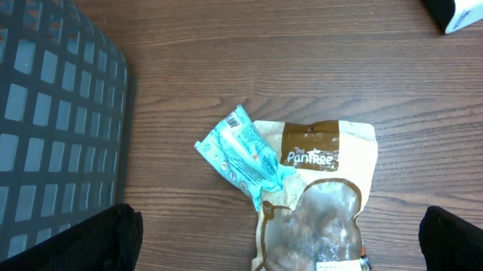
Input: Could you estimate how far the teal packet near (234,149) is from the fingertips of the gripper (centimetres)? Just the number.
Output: 24.3
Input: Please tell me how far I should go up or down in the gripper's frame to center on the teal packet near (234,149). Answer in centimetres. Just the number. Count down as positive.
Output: 10.5
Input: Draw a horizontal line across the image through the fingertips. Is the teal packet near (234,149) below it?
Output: no
